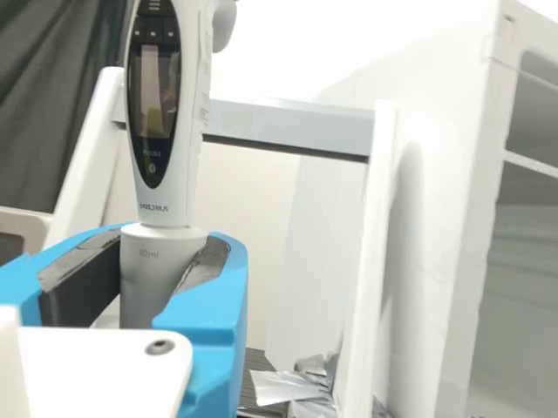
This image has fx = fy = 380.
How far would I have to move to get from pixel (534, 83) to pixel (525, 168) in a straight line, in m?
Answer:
0.088
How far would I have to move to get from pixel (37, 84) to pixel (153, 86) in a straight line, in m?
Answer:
1.185
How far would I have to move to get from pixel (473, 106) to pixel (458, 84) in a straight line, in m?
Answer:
0.031
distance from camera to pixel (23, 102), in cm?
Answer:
103.2
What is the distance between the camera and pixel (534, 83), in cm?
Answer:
37.8
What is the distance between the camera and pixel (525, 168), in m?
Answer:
0.365
